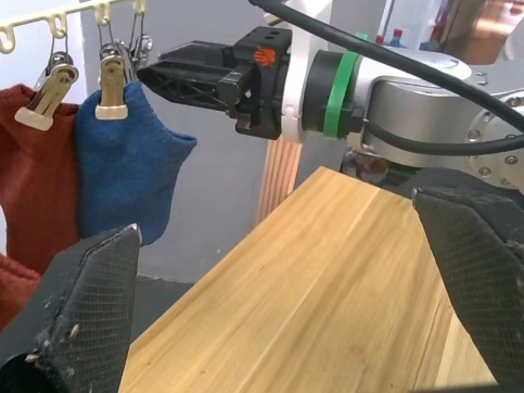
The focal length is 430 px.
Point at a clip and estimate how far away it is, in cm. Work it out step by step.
Position in the image: (111, 108)
Edges: (111, 43), (111, 119)
Apparent size = 119 - 43 = 76 px
Actual size ~ 4.4 cm
Distance from the camera = focal length * actual size / apparent size = 430 * 4.4 / 76 = 24.9 cm
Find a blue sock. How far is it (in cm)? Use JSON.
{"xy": [130, 159], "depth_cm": 28.9}
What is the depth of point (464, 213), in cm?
8.5
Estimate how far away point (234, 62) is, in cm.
25.7
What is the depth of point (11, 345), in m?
0.062
